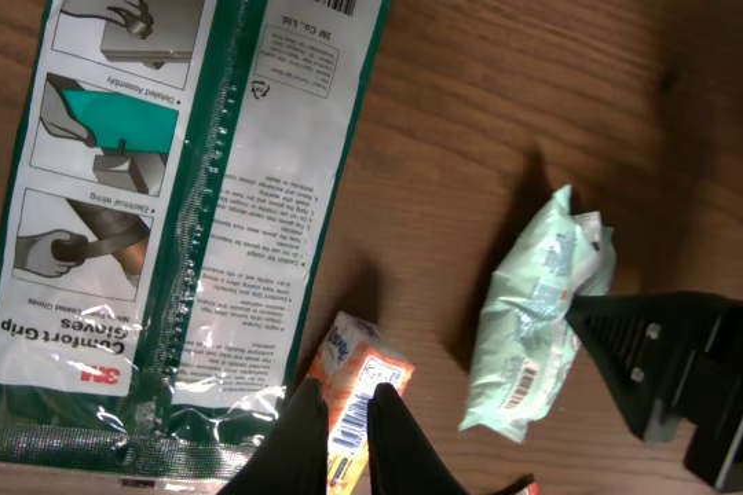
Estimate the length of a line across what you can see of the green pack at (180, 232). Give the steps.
Physical size ≈ 13.5 cm
Edge pixels: (7, 195), (317, 263)
Size in pixels = √((317 - 7)² + (263 - 195)²) = 317 px
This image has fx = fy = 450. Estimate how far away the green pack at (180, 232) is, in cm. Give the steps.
Depth = focal length × physical size / size in pixels = 450 × 13.5 / 317 = 19.2 cm
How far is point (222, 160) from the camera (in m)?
0.199
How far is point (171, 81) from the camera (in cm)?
18.8
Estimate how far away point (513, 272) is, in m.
0.230
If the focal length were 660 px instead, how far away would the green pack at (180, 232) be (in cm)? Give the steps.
Depth = focal length × physical size / size in pixels = 660 × 13.5 / 317 = 28.1 cm
